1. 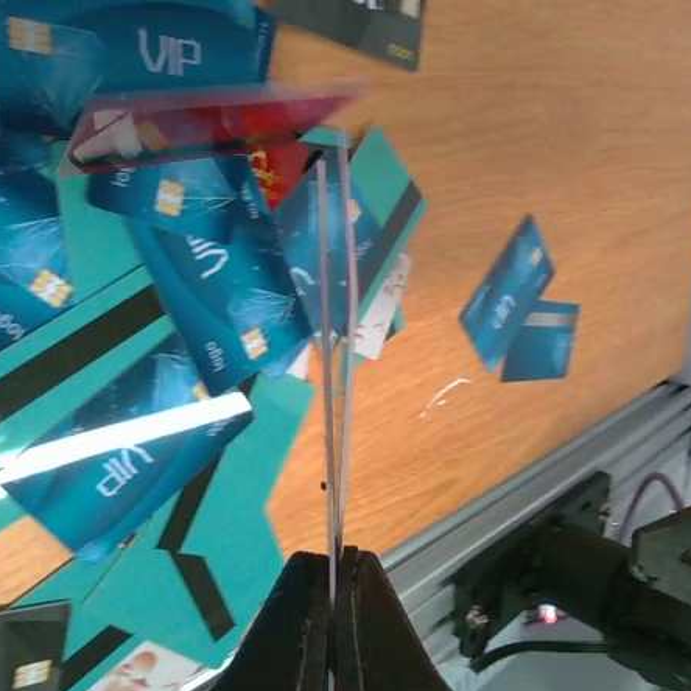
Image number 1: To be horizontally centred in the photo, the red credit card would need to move right.
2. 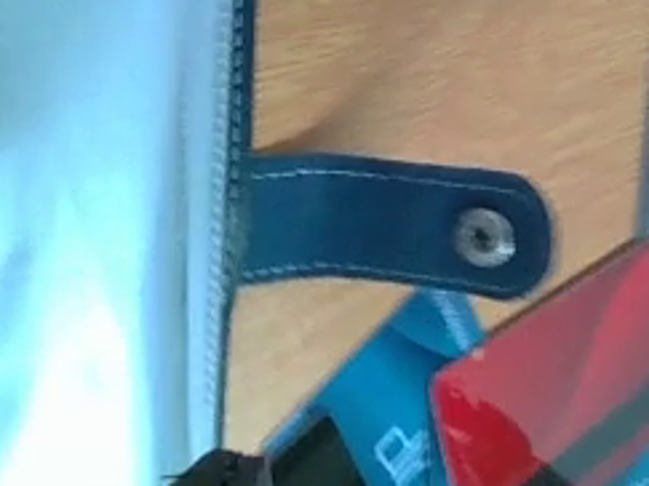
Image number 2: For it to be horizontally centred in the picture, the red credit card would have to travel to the left.
